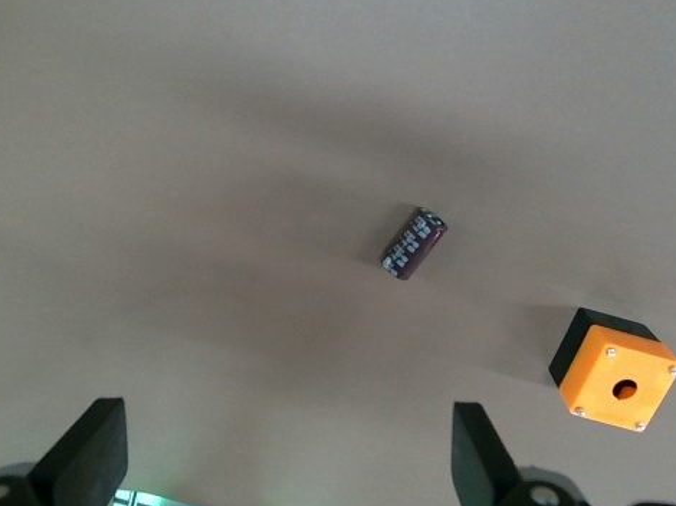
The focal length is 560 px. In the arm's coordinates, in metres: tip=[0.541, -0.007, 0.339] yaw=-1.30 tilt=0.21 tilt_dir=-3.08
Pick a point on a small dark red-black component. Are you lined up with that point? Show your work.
Small dark red-black component: pixel (425, 226)
Where the gripper would land: (332, 157)
Gap right in the image ≈ 0.080 m
Gap up in the image ≈ -0.055 m
Image right, in the arm's axes = (cos(yaw), sin(yaw)) = (cos(-1.30), sin(-1.30)) = (0.267, -0.964)
Image up, in the arm's axes = (-sin(yaw), cos(yaw)) = (0.964, 0.267)
Move = gap right × image right + gap up × image up = 0.080 × (0.267, -0.964) + (-0.055) × (0.964, 0.267) = (-0.032, -0.092) m
New position = tip + move = (0.541, -0.007) + (-0.032, -0.092) = (0.509, -0.099) m
Length of the move = √((-0.032)² + (-0.092)²) = 0.097 m
Lined up (within 0.02 m)? 0.097 ≥ 0.02, so no
